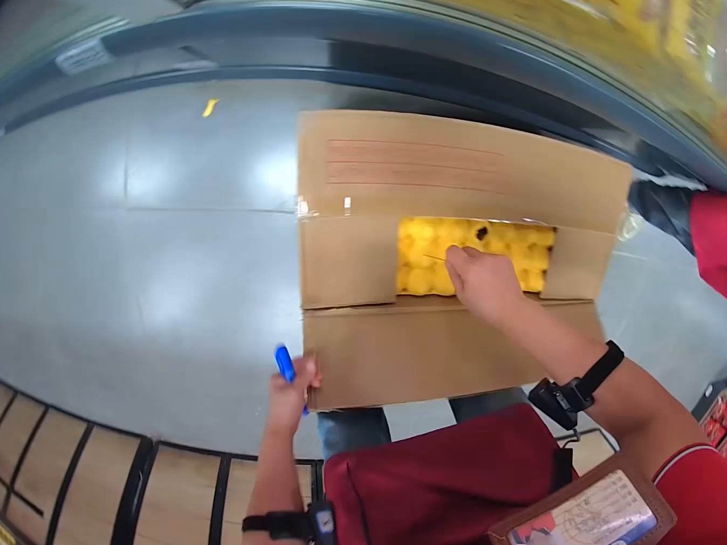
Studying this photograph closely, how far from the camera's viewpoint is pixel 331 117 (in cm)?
43.6

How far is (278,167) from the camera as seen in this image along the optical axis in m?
0.81

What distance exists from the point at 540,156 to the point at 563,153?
0.05m

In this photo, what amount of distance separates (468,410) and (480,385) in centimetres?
10.7

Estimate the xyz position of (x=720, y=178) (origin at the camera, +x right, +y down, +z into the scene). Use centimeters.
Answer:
(72.0, -21.8, 36.1)

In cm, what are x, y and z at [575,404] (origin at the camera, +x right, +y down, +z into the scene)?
(22.0, 14.2, 28.0)

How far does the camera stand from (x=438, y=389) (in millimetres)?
481

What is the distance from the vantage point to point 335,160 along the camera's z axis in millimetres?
460

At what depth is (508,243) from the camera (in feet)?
1.91

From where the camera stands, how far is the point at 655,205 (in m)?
0.57

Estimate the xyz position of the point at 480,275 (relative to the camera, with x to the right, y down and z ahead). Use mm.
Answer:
(133, 3, 363)

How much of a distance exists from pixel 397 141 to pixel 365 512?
540mm

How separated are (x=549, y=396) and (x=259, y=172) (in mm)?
805

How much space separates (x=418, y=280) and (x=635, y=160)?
0.61 metres

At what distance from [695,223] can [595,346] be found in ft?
1.54

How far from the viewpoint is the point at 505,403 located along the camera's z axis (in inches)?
19.25

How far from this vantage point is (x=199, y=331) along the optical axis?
1.00 m

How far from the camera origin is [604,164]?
0.44 metres
